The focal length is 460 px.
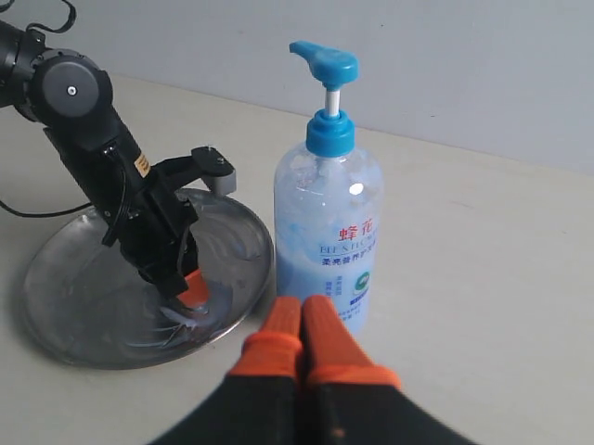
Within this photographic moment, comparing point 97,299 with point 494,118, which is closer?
point 97,299

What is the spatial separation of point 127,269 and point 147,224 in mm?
161

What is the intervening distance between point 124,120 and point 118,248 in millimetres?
308

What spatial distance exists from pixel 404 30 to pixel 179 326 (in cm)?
48.4

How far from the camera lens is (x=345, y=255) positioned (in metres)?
0.364

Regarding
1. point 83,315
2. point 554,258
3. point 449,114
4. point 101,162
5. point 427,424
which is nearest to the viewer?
point 427,424

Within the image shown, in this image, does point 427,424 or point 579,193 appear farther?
point 579,193

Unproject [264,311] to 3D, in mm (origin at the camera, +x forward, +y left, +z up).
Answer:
(472, 32, -109)

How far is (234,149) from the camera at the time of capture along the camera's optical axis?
70.1cm

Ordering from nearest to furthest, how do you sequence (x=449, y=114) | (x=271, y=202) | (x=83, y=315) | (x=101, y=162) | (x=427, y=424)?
(x=427, y=424) < (x=101, y=162) < (x=83, y=315) < (x=271, y=202) < (x=449, y=114)

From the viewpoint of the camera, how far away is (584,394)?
0.396m

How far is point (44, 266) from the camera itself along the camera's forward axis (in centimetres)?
50.7

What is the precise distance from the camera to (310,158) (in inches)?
13.57

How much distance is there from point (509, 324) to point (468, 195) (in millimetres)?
206

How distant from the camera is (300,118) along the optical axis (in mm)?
775

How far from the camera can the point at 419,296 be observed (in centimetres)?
48.0

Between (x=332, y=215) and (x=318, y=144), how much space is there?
55 mm

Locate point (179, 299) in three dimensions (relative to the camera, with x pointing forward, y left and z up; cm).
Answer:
(44.2, 11.2, -9.1)

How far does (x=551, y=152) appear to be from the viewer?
64.8cm

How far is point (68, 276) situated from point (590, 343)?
53.5 centimetres

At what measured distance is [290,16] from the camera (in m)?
0.694

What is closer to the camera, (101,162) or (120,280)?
(101,162)

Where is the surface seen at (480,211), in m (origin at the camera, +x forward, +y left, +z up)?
(0.584, -0.235, -0.009)
